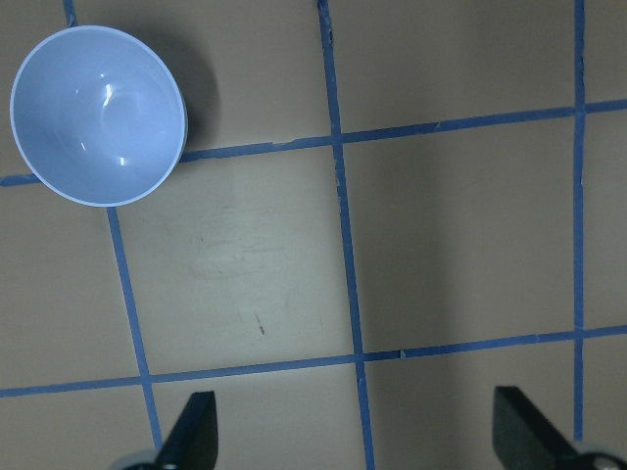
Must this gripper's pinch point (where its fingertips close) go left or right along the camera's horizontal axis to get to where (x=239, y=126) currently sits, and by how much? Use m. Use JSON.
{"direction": "left", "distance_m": 0.089}

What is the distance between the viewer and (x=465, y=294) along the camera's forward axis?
1.600 ft

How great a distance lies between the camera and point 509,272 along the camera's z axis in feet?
1.582

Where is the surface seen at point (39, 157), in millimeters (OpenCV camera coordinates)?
(-245, -71, 401)

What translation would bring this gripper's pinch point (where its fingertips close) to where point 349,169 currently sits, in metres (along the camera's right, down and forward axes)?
(0.021, -0.126, 0.302)

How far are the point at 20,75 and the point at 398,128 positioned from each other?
0.338 meters

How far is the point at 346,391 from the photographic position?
0.513 m

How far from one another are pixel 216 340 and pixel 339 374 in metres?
0.142

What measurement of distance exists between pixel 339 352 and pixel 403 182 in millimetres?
197

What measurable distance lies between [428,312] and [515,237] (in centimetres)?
12.0

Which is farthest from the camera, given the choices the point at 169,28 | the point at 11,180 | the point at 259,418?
the point at 259,418

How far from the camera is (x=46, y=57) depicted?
0.382m

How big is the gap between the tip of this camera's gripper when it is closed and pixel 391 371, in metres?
0.366

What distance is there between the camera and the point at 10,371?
510mm

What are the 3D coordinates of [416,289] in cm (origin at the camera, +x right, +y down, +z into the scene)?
(10.8, 5.6, 48.7)

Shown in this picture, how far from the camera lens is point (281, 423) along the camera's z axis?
52.2cm

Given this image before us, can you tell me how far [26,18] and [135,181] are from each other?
0.191 metres

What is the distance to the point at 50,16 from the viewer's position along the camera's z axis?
433 millimetres

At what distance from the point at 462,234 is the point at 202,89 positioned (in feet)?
0.991

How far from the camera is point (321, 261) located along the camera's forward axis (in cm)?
48.2

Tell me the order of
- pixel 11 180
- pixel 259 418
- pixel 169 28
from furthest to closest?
pixel 259 418
pixel 11 180
pixel 169 28

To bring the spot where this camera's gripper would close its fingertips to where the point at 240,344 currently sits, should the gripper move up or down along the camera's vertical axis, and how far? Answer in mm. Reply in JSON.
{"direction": "down", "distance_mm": 61}

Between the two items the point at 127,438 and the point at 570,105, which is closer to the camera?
the point at 570,105

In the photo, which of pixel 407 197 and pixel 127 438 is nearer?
pixel 407 197

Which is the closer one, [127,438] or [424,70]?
[424,70]

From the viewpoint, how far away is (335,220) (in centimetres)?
47.3

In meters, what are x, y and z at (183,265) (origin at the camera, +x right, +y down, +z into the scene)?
(-0.141, 0.031, 0.484)
